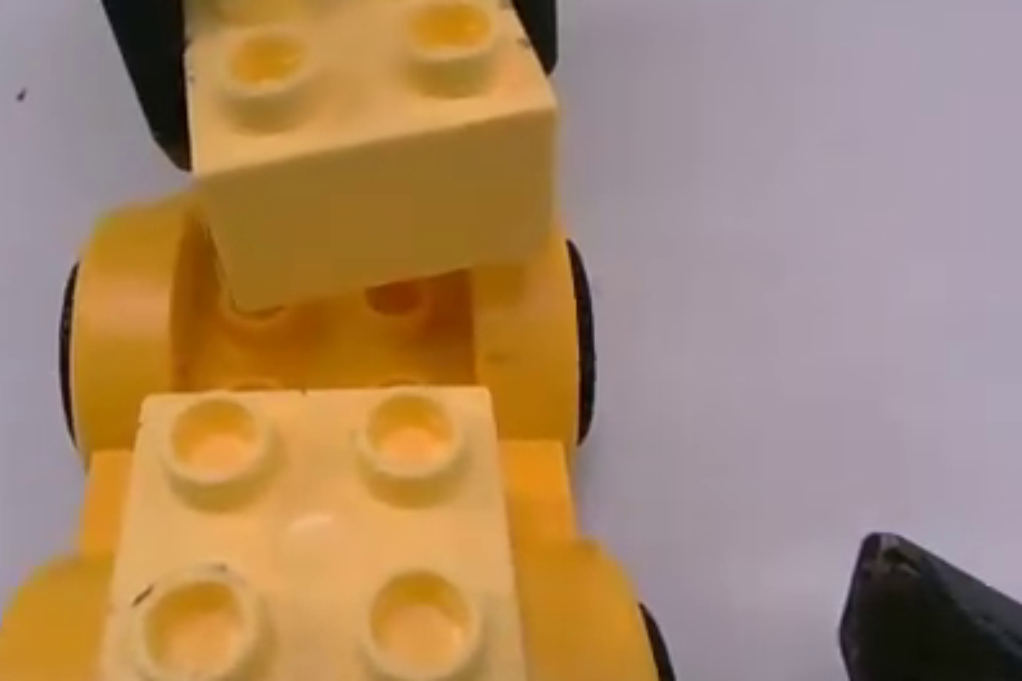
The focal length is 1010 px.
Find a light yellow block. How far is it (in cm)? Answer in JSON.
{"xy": [311, 659], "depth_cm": 7.3}
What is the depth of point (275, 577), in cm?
7.8
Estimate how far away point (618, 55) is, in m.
0.193
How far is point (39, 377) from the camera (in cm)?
14.1
